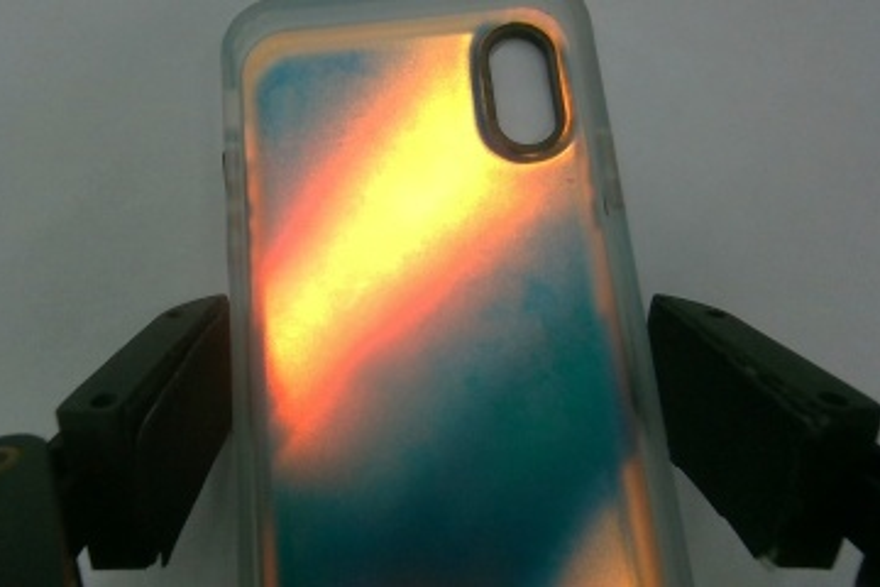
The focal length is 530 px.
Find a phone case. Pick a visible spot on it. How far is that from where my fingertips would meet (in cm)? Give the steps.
Where the fingertips would meet: pixel (432, 329), depth ≈ 11.4 cm
Phone case: pixel (443, 319), depth ≈ 9.0 cm
Forward = object depth - fingertip depth = 9.0 - 11.4 = -2.4 cm
Right of the fingertips ≈ 0.0 cm
Down from the fingertips ≈ -0.3 cm
Total distance = sqrt(forward^2 + right^2 + down^2) = sqrt((-2.4)^2 + 0.0^2 + (-0.3)^2) = 2.4 cm
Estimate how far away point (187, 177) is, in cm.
11.2
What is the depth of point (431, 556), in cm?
8.4
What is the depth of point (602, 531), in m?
0.084
